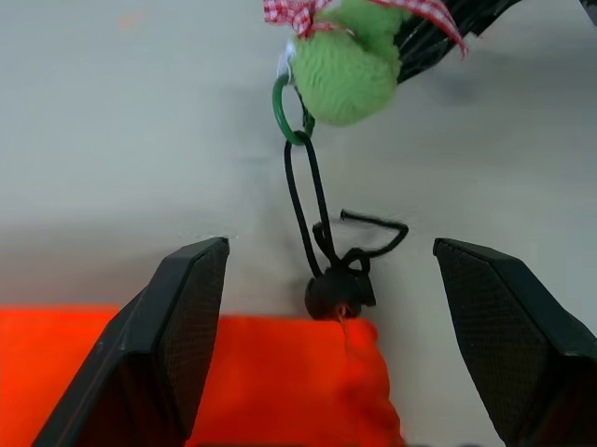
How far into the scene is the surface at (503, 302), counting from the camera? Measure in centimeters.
7.1 centimeters
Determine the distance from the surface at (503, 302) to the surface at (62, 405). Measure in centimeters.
7.8 centimeters
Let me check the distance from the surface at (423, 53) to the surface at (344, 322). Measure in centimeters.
10.0 centimeters
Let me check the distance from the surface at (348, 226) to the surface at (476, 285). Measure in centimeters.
5.5 centimeters
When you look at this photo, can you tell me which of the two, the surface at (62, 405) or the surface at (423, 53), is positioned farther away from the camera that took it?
The surface at (423, 53)
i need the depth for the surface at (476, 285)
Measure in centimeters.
8.1 centimeters
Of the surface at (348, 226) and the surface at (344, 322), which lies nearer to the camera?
The surface at (344, 322)
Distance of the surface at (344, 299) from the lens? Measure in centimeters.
10.2 centimeters
